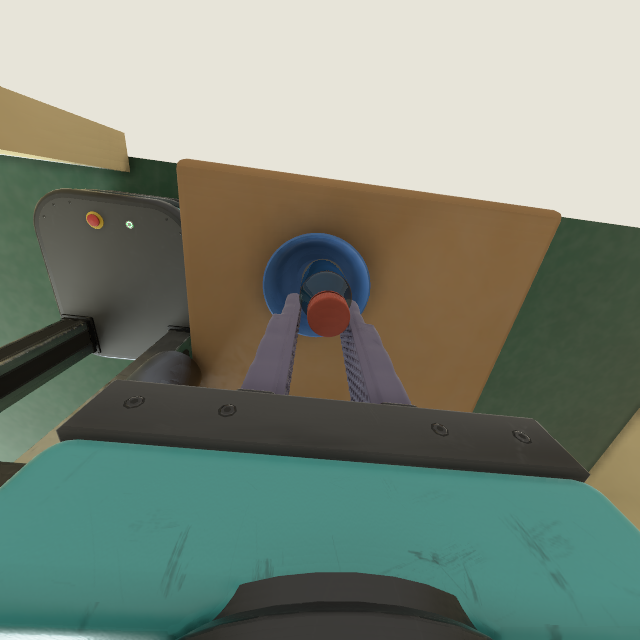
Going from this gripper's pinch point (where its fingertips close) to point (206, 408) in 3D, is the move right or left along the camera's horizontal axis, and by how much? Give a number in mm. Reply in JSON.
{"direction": "left", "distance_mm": 31}

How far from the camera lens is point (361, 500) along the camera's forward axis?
0.051 meters

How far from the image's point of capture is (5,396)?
2.150 feet

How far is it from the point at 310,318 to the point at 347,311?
0.067 ft

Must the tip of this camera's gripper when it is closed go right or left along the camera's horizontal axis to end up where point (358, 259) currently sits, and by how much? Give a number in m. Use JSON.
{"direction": "right", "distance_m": 0.035}

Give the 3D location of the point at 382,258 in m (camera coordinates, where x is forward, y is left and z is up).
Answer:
(0.285, -0.068, 0.067)

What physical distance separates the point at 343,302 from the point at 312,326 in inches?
0.85

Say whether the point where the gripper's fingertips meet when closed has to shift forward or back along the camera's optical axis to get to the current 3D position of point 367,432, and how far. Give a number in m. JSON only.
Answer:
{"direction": "back", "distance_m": 0.140}

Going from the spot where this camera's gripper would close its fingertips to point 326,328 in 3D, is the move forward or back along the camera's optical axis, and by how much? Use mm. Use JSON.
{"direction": "back", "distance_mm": 63}

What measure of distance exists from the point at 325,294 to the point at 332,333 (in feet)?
0.072

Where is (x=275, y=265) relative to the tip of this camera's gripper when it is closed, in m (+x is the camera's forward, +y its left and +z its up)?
(0.047, 0.044, 0.046)

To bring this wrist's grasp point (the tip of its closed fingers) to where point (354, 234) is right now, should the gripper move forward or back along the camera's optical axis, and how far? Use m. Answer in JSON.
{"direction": "forward", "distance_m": 0.067}

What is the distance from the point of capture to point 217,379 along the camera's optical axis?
34.9 cm

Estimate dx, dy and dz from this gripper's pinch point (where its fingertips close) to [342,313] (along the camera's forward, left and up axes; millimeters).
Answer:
(-67, -12, -4)

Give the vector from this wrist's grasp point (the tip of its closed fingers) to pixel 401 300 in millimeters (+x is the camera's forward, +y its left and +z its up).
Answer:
(97, -95, 15)

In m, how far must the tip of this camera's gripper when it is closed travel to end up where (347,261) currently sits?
0.086

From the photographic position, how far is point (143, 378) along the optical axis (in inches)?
11.05

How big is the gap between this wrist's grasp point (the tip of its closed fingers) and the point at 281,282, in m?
0.088

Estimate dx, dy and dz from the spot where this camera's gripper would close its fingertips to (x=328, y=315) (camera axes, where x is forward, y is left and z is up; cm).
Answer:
(-6.6, -0.4, -0.5)

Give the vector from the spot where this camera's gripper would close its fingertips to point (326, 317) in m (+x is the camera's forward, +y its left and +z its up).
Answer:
(-0.066, -0.003, -0.006)
